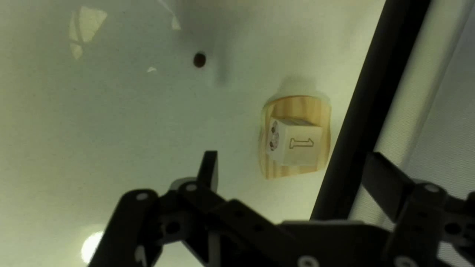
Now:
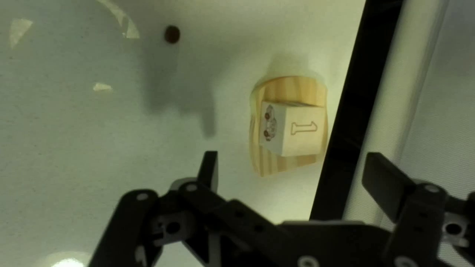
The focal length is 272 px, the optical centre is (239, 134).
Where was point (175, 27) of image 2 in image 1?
[202, 54]
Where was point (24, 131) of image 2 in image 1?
[85, 129]
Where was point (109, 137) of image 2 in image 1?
[145, 137]
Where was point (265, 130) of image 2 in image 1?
[271, 141]
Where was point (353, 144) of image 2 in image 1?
[358, 157]
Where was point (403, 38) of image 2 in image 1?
[415, 63]
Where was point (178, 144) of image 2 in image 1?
[198, 147]
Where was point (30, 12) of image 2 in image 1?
[97, 43]
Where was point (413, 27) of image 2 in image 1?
[425, 53]
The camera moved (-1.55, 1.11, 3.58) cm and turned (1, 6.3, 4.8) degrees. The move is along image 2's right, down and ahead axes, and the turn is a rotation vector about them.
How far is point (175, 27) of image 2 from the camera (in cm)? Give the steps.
In image 1: (202, 54)
Lens distortion: small
Without the rotation = (202, 54) rotated by (-1, -6.3, -4.8) degrees = (165, 62)
Disparity in y = 62 - 27 = 35 px
Pixels from centre = 62 - 134 = -72 px
Depth = (focal length * move down - pixels from centre * move ahead) / disparity = (272 * 1.11 - (-72) * 3.58) / 35 = (301.92 - (-257.76)) / 35 = 559.68 / 35 = 16.0 cm
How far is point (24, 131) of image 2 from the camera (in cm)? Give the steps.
In image 1: (85, 129)
Lens distortion: small
Without the rotation = (85, 129) rotated by (-1, -6.3, -4.8) degrees = (43, 149)
Disparity in x = 43 - 24 = 19 px
Pixels from centre = 43 - 239 = -196 px
Depth = (focal length * move right - pixels from centre * move ahead) / disparity = (272 * (-1.55) - (-196) * 3.58) / 19 = (-421.6 - (-701.68)) / 19 = 280.08 / 19 = 14.7 cm
